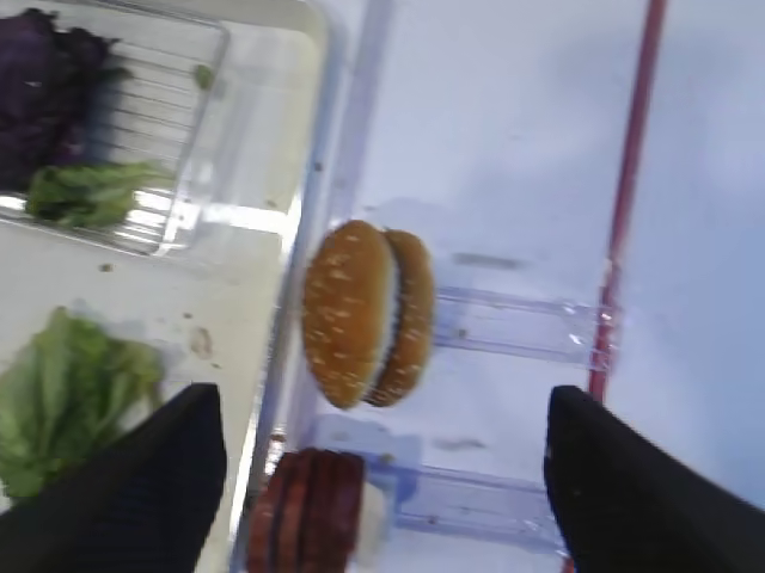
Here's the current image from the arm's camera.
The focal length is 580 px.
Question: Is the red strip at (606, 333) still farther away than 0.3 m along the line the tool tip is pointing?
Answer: no

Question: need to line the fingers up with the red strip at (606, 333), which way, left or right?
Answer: right

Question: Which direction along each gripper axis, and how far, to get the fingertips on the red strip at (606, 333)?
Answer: 0.132 m to the right / 0.089 m down / 0.209 m forward

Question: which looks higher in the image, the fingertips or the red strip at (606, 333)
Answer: the red strip at (606, 333)

